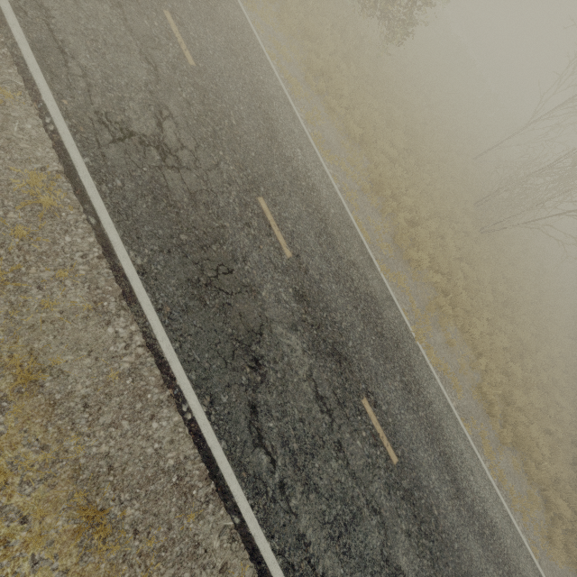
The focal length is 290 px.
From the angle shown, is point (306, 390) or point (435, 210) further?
point (435, 210)

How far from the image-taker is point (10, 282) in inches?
173

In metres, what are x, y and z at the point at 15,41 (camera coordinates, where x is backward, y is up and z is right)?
(-5.50, 4.70, -5.20)

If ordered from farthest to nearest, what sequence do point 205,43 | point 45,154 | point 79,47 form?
point 205,43
point 79,47
point 45,154

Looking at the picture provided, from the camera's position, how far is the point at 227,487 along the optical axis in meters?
5.04

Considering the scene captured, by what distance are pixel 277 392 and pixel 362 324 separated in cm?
346

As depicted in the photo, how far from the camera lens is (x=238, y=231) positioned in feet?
22.5

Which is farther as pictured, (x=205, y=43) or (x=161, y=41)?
(x=205, y=43)

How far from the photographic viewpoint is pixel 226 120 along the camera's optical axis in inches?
309

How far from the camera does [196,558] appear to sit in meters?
4.58

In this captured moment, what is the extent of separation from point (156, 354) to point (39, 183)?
3554 millimetres

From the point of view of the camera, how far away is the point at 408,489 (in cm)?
718

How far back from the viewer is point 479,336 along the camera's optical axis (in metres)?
11.8

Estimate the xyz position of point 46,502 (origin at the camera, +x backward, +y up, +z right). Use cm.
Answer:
(-387, -287, -324)

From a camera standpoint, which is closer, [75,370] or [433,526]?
[75,370]

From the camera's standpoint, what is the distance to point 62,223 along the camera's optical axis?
5.05m

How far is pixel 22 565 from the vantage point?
3576 millimetres

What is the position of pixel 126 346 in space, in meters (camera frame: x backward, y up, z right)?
(-4.97, -1.00, -2.79)

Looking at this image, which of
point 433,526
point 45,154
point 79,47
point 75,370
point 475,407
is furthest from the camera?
point 475,407

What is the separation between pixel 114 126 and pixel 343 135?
8.77m

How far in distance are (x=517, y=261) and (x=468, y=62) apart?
2516 centimetres

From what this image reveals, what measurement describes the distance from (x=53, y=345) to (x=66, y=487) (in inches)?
78.8
